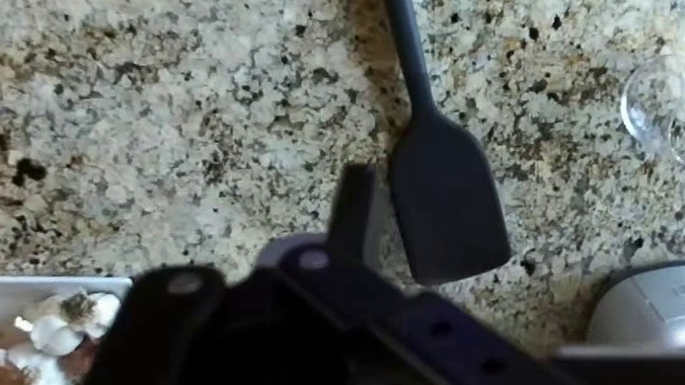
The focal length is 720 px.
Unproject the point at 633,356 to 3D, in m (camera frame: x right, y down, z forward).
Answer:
(0.038, 0.022, 0.093)

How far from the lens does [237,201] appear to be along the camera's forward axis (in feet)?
2.142

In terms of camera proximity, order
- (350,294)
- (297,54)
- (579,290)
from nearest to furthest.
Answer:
(350,294) → (297,54) → (579,290)

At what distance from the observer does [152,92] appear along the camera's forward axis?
60.8 cm

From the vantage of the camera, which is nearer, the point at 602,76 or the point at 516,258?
the point at 602,76

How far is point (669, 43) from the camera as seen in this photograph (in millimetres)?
600

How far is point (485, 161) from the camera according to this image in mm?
635

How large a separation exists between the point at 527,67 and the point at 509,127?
0.186ft

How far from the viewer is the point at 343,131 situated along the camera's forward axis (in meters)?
0.627

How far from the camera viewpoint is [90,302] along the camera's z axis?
2.092 ft

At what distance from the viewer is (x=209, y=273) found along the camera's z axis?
0.117 metres

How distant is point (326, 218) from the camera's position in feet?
2.175

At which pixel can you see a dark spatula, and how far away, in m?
(449, 201), 0.641 m

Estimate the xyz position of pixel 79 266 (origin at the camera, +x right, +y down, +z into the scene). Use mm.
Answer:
(-225, 62, 675)

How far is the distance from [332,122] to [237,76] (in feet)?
0.284

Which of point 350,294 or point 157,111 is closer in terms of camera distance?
point 350,294

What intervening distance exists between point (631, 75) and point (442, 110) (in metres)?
0.172

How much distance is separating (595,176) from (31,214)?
0.494m
